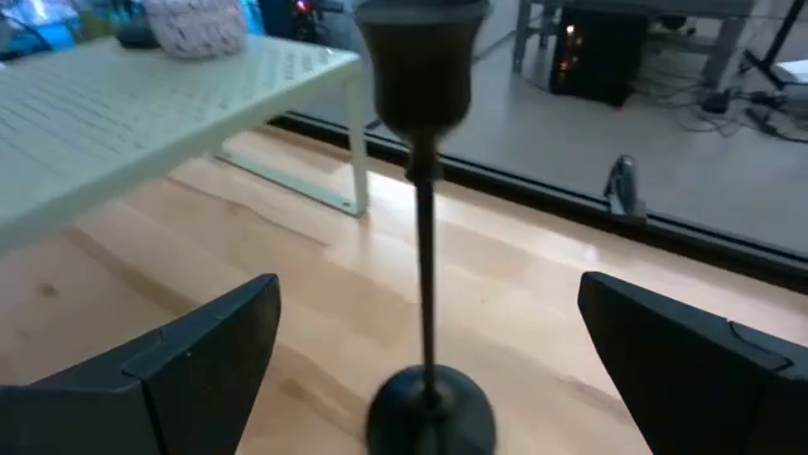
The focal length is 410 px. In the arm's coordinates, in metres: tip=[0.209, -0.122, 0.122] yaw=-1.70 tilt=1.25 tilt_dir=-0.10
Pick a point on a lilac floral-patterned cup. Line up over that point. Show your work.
Lilac floral-patterned cup: at (197, 25)
Spot straight below the gripper: below the image
Gap right in the image ≈ -0.141 m
Gap up in the image ≈ 0.214 m
Image right, in the arm's axes = (cos(yaw), sin(yaw)) = (cos(-1.70), sin(-1.70)) = (-0.129, -0.992)
Image up, in the arm's axes = (-sin(yaw), cos(yaw)) = (0.992, -0.129)
Move = gap right × image right + gap up × image up = -0.141 × (-0.129, -0.992) + 0.214 × (0.992, -0.129) = (0.230, 0.112) m
Target = tip + move = (0.209, -0.122) + (0.230, 0.112) = (0.439, -0.010) m
Length of the move = √(0.230² + 0.112²) = 0.256 m
Lined up before the move (within 0.02 m)? 0.256 ≥ 0.02, so no
